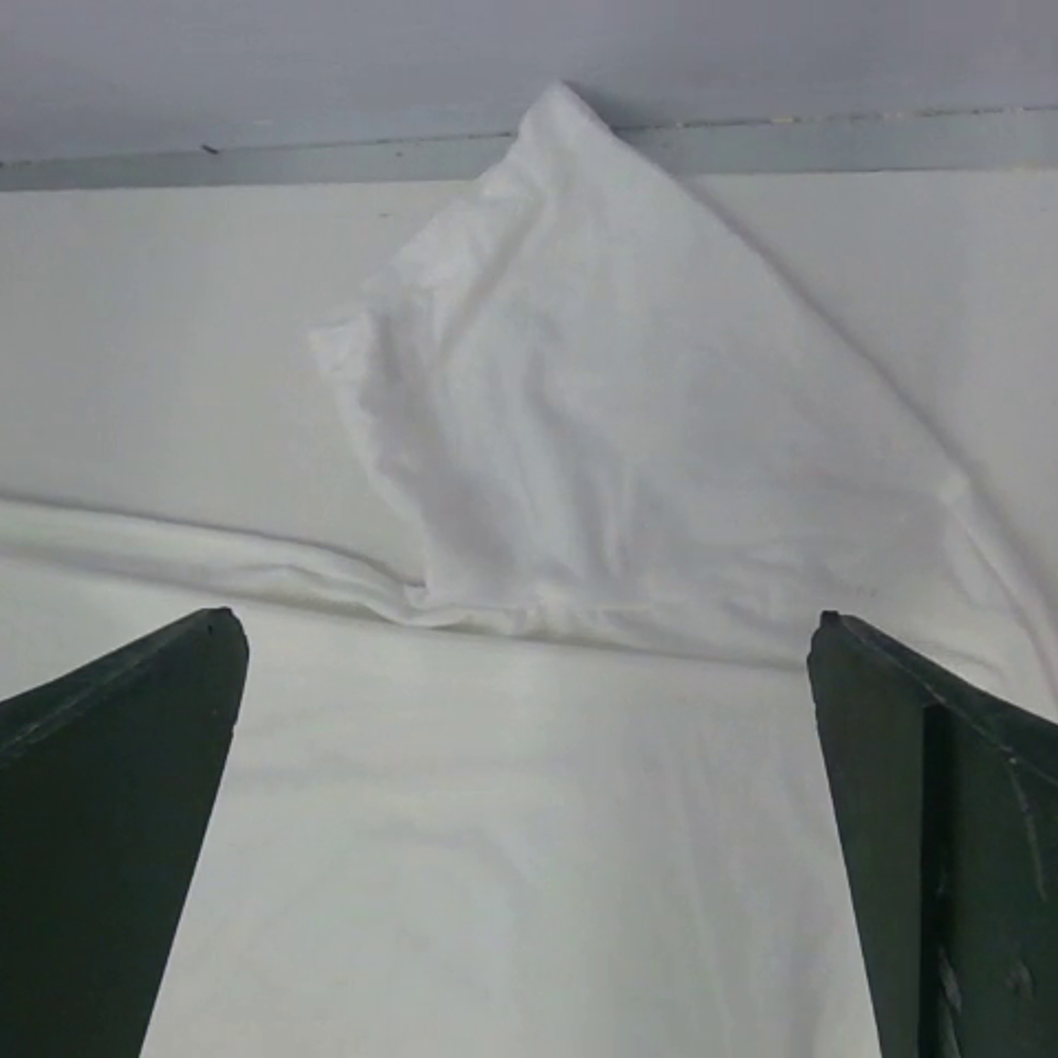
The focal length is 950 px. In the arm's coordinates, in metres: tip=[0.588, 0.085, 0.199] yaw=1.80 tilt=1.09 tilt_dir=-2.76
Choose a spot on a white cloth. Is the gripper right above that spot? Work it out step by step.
White cloth: pixel (655, 461)
Going straight down, the gripper lands at: (685, 676)
Gap right in the image ≈ -0.008 m
Gap up in the image ≈ 0.073 m
Image right, in the arm's axes = (cos(yaw), sin(yaw)) = (cos(1.80), sin(1.80)) = (-0.227, 0.974)
Image up, in the arm's axes = (-sin(yaw), cos(yaw)) = (-0.974, -0.227)
Move = gap right × image right + gap up × image up = -0.008 × (-0.227, 0.974) + 0.073 × (-0.974, -0.227) = (-0.069, -0.024) m
Goal = tip + move = (0.588, 0.085) + (-0.069, -0.024) = (0.519, 0.061) m
Distance to move = √((-0.069)² + (-0.024)²) = 0.073 m
Lined up (within 0.02 m)? 0.073 ≥ 0.02, so no
